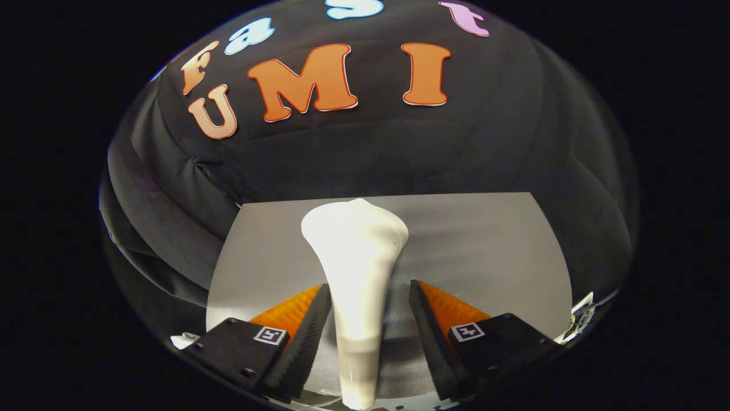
- Please tell me the depth of the point at (339,168) as seen from the camera.
- 83.4 cm.
- Please tell me the depth of the point at (436,279) as seen from the camera.
- 15.4 cm.
- Please tell me the depth of the point at (237,161) as seen from the camera.
- 74.0 cm.
- Please tell me the depth of the point at (298,104) as seen from the camera.
- 56.7 cm.
- Please tell me the depth of the point at (255,118) as seen from the camera.
- 57.4 cm.
